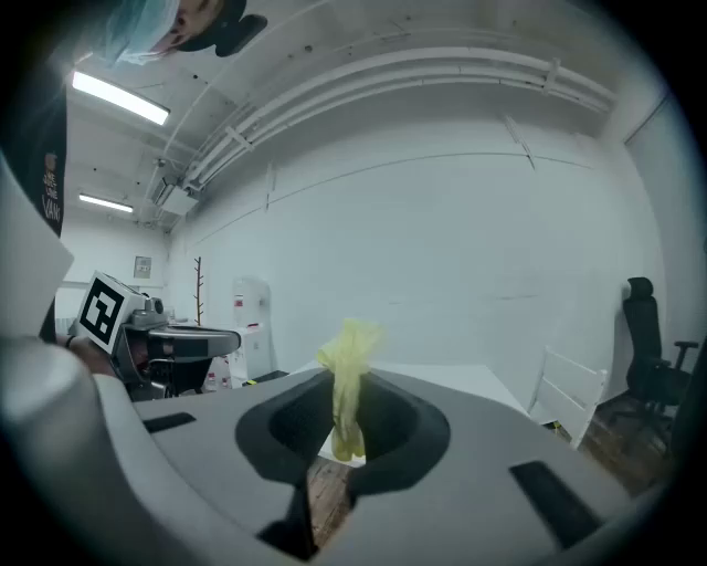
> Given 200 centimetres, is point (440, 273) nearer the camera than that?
yes
